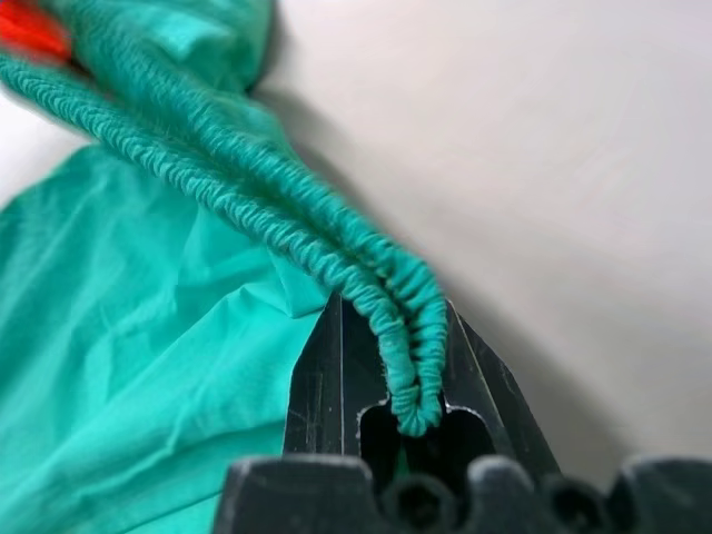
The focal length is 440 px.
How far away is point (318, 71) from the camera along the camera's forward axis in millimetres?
196

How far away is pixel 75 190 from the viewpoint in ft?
0.62

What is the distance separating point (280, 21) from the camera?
223mm

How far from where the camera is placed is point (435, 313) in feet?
0.23

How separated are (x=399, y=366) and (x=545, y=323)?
0.07 metres

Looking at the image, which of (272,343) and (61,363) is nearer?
(272,343)

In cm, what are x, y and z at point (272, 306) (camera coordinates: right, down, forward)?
(-2.2, 1.1, 11.9)

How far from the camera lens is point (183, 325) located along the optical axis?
138 millimetres

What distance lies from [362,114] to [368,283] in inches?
5.06

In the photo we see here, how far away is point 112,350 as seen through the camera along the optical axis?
5.93 inches

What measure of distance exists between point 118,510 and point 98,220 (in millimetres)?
115

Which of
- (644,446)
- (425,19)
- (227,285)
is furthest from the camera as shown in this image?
(425,19)

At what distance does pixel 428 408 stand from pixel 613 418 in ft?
0.23

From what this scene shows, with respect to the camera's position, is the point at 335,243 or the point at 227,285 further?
the point at 227,285

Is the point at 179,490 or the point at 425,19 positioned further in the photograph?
the point at 425,19

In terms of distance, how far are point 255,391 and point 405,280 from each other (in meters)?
0.05

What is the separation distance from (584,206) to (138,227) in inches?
6.24

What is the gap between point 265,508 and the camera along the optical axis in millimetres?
46

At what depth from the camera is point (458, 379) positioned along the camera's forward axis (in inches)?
2.51

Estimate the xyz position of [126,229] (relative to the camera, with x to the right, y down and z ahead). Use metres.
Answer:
(-0.090, -0.014, 0.172)

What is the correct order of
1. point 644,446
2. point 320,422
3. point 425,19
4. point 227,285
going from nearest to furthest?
point 320,422 → point 644,446 → point 227,285 → point 425,19

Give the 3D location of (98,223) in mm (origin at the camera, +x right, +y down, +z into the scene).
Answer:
(-106, -17, 179)

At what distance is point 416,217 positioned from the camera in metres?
0.15
